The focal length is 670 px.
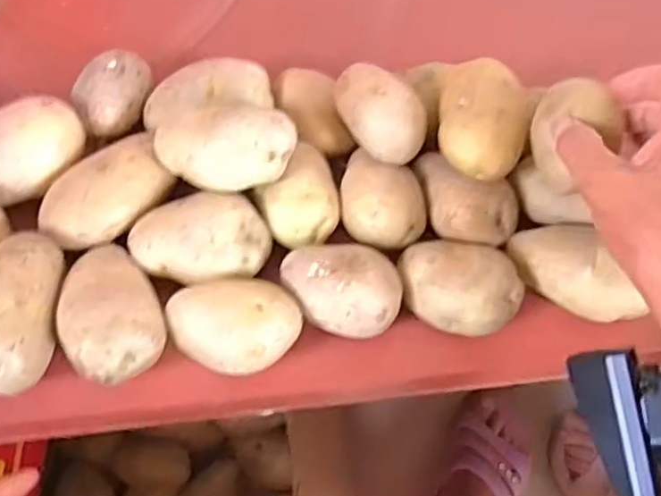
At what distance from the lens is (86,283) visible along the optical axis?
0.359 meters

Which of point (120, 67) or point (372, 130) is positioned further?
point (120, 67)

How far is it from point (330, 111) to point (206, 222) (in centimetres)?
10.5

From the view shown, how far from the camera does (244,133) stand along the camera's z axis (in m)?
0.360

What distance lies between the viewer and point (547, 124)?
35.1cm

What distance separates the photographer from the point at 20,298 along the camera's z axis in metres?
0.346

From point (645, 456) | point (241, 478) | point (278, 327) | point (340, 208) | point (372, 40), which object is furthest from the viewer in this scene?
point (241, 478)

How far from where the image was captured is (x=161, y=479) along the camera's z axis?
65.0 centimetres

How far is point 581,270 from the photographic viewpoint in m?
0.360

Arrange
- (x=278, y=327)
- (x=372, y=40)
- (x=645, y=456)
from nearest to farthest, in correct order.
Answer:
(x=645, y=456), (x=278, y=327), (x=372, y=40)

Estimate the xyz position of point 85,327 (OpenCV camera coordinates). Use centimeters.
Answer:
(-12.3, 4.0, 34.1)

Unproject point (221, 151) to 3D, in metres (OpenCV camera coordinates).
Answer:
(-0.058, -0.053, 0.361)

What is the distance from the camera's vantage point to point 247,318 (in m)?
0.345

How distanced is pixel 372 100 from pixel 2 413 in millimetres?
266

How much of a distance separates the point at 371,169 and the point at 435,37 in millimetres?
168

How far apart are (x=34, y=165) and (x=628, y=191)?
321mm

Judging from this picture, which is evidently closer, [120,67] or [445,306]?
[445,306]

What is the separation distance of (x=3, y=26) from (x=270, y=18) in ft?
0.639

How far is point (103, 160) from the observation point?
38.6 cm

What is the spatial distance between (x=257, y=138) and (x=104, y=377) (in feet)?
0.482

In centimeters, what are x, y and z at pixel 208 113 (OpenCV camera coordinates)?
(-6.8, -7.6, 37.5)

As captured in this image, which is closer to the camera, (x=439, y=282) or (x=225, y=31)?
(x=439, y=282)

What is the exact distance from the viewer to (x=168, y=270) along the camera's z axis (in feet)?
1.244
